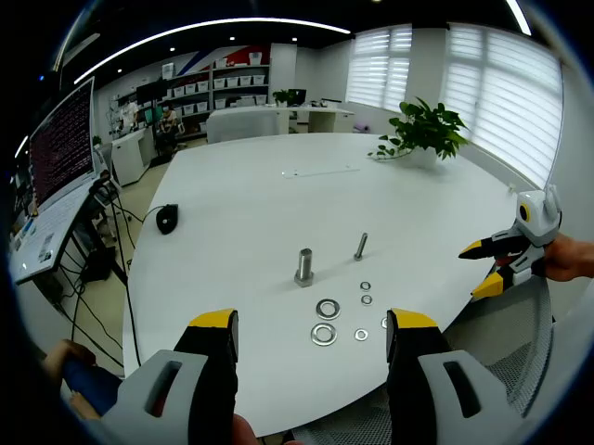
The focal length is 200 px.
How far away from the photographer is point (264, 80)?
11.207 ft

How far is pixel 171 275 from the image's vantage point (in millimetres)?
294

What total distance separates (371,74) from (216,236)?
3.804m

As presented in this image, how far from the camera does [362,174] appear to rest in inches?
25.49

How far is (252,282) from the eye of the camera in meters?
0.307

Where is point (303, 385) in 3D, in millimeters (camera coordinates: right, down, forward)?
(-3, 200, 189)

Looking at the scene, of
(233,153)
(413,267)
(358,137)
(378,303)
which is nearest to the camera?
(378,303)

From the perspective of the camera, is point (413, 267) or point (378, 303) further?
point (413, 267)

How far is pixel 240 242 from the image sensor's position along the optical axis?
0.373m

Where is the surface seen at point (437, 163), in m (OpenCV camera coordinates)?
(0.757, -0.364, 0.901)

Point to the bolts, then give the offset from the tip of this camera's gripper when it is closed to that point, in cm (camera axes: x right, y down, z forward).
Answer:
(304, 266), offset (-0.4, -0.1, 16.6)

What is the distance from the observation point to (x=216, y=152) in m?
0.770

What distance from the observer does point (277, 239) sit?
385 millimetres

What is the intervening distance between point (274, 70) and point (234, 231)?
4629 millimetres

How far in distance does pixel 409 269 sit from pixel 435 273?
0.065m

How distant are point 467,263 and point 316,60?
528.6 cm

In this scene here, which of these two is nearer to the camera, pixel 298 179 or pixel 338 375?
pixel 338 375

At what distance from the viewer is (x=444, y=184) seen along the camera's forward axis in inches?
26.64
